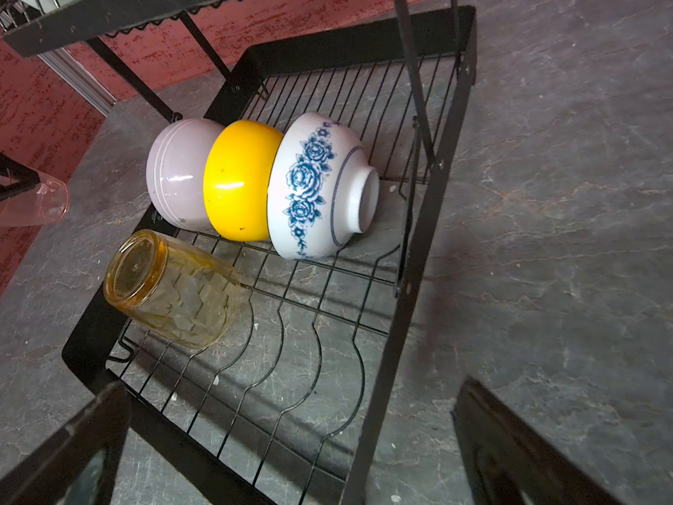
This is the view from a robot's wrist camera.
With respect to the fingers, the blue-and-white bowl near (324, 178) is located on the right.
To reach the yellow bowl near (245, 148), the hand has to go left.
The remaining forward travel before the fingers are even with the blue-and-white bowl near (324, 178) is 15 cm.
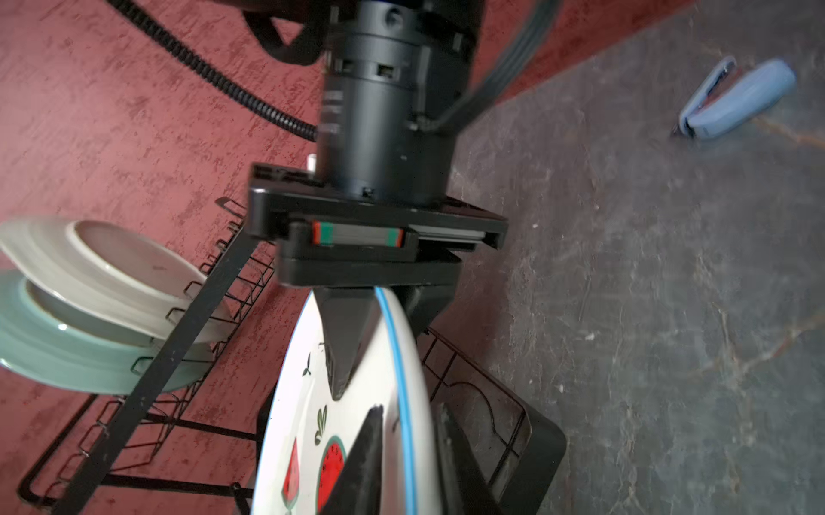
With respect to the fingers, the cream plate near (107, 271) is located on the left.
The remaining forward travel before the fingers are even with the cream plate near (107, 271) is 15 cm.
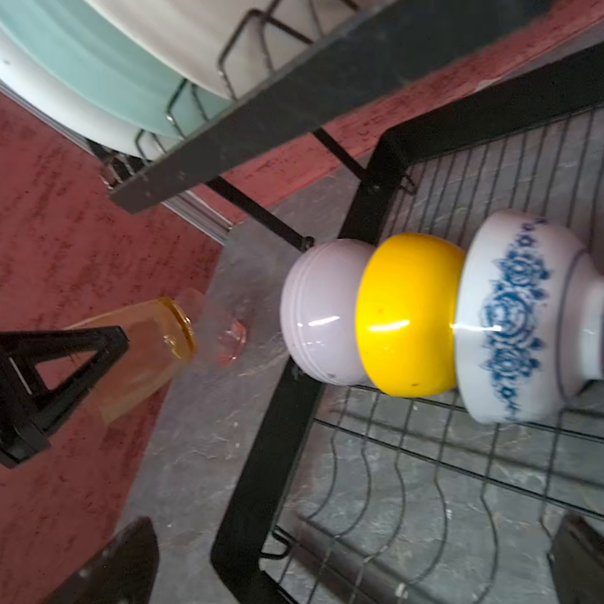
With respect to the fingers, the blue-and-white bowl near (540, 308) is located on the right.
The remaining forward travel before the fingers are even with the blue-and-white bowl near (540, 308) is 10 cm.
